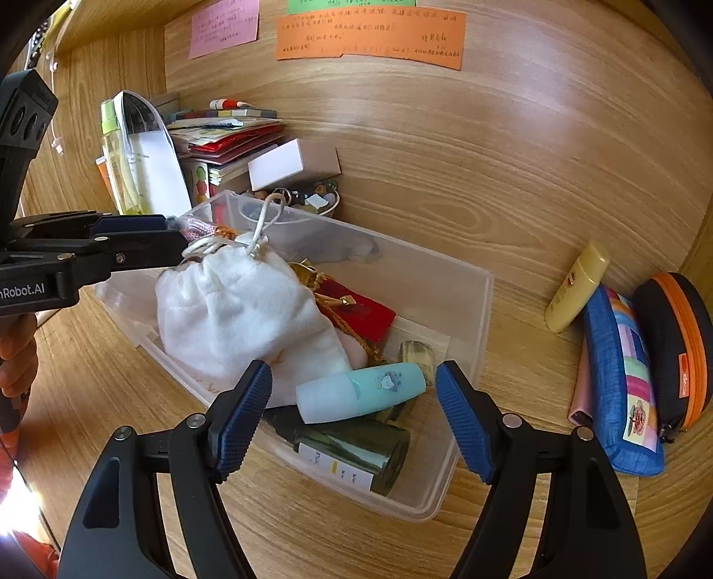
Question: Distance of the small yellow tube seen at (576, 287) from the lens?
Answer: It's roughly 19.5 centimeters from the lens.

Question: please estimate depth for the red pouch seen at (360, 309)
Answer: It's 21.4 centimeters away.

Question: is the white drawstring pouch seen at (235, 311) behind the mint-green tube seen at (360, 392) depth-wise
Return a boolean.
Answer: False

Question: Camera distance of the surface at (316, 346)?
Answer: The depth is 13.7 centimeters.

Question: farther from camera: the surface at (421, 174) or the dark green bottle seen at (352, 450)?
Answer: The surface at (421, 174), I'd say.

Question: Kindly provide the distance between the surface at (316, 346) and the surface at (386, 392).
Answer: Looks like 4.4 centimeters.

